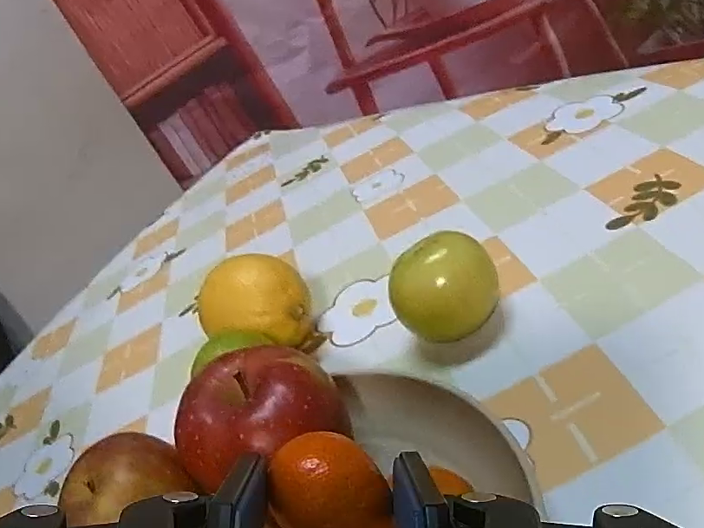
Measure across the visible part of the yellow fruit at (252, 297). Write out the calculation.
True span ≈ 6.0 cm
Opposite edges: (199, 291), (310, 304)
Span in the image = √((310 − 199)² + (304 − 291)²) = 112 px
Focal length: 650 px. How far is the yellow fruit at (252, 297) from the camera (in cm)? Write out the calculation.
Distance = focal length × true span / span in the image = 650 × 6.0 / 112 = 34.8 cm
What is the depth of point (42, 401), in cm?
47.4
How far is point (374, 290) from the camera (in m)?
0.355
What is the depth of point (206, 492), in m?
0.223
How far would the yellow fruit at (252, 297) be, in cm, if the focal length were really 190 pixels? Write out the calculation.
Distance = focal length × true span / span in the image = 190 × 6.0 / 112 = 10.2 cm
